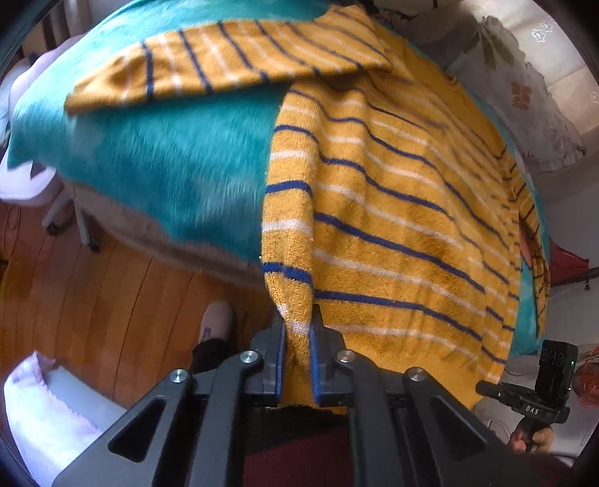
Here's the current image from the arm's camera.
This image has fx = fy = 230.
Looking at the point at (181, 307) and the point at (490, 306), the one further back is the point at (181, 307).
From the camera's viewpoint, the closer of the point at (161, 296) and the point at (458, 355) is the point at (458, 355).
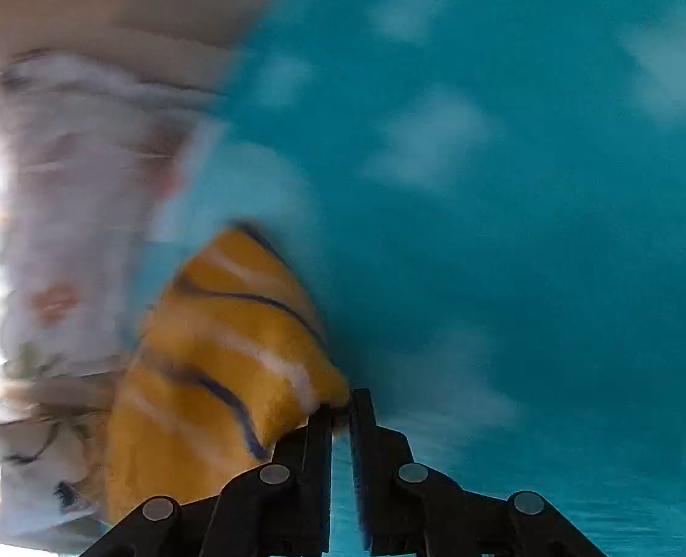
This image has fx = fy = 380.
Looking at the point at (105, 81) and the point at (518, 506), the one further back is the point at (105, 81).
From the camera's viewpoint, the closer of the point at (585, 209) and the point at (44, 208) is the point at (585, 209).
